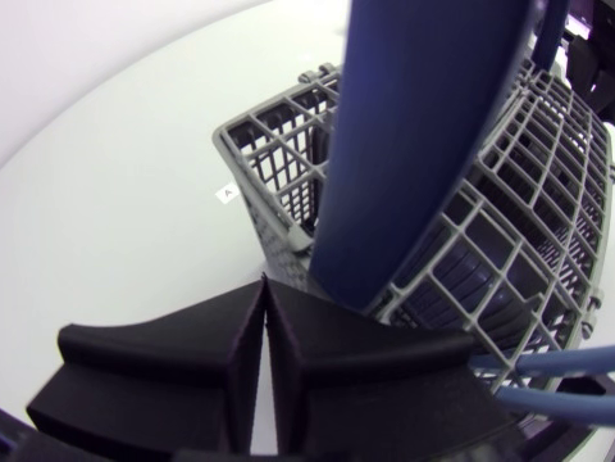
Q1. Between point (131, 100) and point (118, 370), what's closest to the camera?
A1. Point (118, 370)

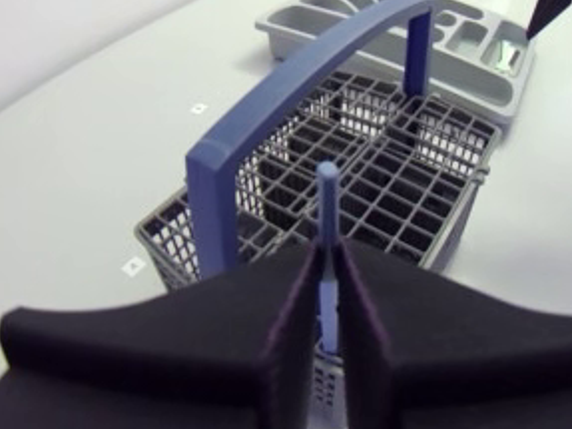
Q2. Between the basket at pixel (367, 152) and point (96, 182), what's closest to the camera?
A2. The basket at pixel (367, 152)

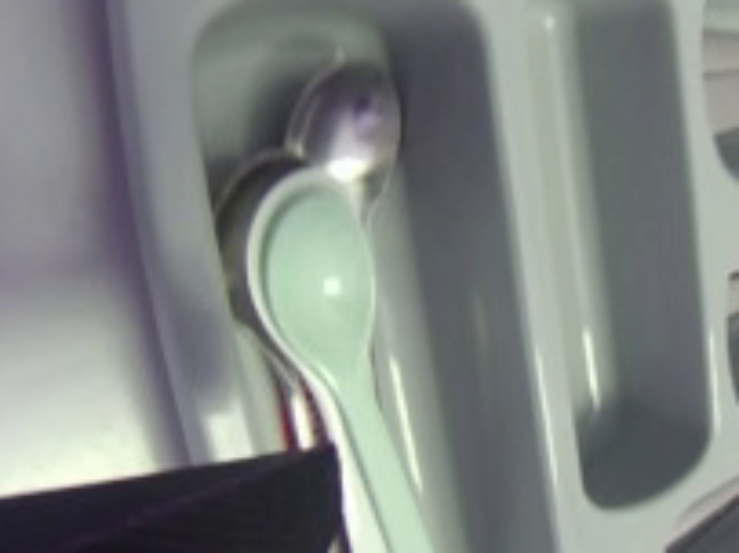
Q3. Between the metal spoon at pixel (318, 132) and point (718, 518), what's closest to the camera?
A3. The metal spoon at pixel (318, 132)

